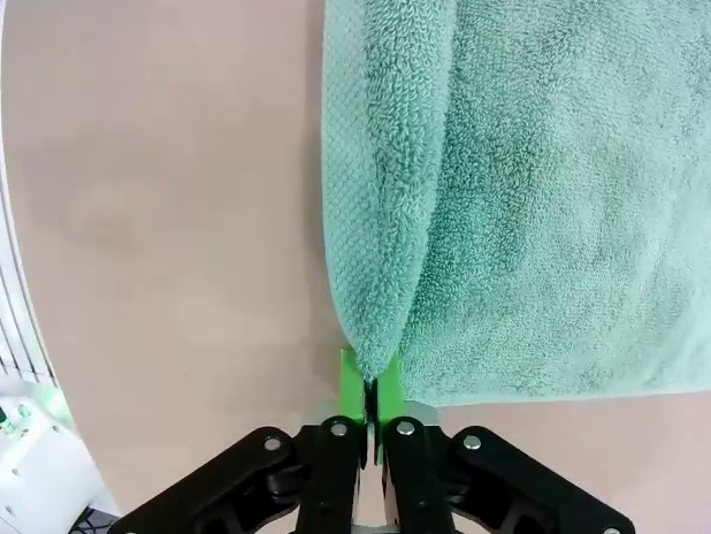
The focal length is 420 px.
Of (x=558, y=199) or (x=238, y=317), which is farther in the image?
(x=238, y=317)

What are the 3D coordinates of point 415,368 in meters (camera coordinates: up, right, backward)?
(-0.037, 0.022, -0.148)

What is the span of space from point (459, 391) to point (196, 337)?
0.108 metres

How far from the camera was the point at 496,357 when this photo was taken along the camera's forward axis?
14.7cm

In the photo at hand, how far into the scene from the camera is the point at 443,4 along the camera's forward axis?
0.313 feet

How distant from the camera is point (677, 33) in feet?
0.314

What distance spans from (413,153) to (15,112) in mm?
161

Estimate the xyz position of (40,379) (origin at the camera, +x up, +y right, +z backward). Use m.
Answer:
(-0.123, -0.349, -0.358)

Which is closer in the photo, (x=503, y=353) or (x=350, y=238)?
(x=350, y=238)

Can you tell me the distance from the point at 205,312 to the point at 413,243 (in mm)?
88

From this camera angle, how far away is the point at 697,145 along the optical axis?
0.366 ft

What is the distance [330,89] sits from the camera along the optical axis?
109 millimetres

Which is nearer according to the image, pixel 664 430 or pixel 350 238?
pixel 350 238

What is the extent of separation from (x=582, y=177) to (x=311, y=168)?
0.293 ft

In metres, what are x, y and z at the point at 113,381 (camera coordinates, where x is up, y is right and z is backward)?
(-0.055, -0.118, -0.175)

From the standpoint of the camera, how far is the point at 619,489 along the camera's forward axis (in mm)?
209

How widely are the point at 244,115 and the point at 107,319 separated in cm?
10.7

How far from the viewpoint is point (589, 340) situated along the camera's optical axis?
0.144m

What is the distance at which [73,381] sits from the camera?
0.177 meters

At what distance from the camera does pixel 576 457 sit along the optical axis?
0.628 ft
